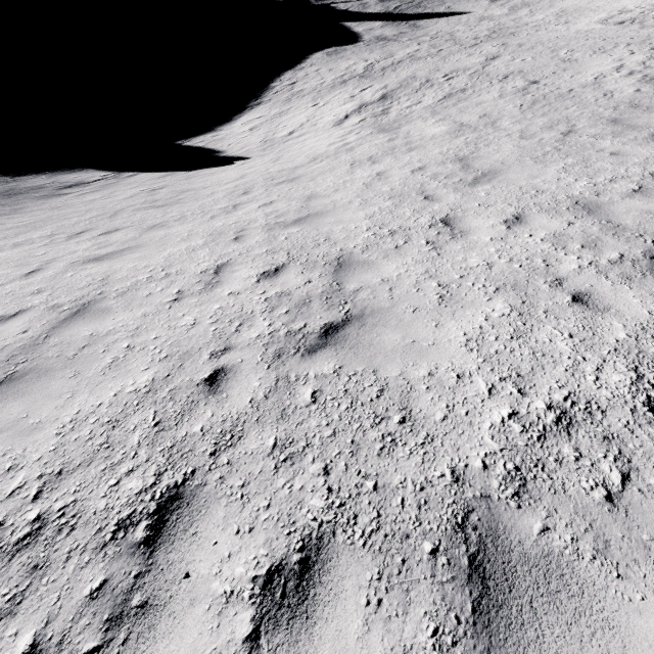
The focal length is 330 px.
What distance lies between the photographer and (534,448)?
247 centimetres

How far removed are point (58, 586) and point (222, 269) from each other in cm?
448

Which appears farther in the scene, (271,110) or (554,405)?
(271,110)

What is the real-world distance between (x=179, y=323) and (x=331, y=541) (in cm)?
340

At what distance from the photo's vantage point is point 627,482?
7.18 feet

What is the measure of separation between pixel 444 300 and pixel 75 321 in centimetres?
521

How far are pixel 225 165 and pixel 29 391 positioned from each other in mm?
14403

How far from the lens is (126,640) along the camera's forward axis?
1853 millimetres

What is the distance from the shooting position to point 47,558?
2.24 metres

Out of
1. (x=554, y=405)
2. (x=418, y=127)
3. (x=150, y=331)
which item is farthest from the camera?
(x=418, y=127)

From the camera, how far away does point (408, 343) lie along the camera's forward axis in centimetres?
360

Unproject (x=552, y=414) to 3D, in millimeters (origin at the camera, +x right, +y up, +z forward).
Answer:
(1832, -710, 2658)

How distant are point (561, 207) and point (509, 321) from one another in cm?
334

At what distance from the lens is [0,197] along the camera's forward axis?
13.5m

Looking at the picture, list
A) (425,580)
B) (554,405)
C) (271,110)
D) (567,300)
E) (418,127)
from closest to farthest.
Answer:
(425,580), (554,405), (567,300), (418,127), (271,110)

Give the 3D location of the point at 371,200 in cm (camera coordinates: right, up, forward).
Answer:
(102, 290, 751)

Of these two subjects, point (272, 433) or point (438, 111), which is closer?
point (272, 433)

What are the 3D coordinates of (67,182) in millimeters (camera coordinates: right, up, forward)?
(-12341, 6888, 15578)

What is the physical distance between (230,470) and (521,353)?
9.49 ft

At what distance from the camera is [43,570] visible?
7.14 feet

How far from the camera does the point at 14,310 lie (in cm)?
523

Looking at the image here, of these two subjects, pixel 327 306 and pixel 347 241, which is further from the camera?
pixel 347 241

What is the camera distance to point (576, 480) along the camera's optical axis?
2248 millimetres
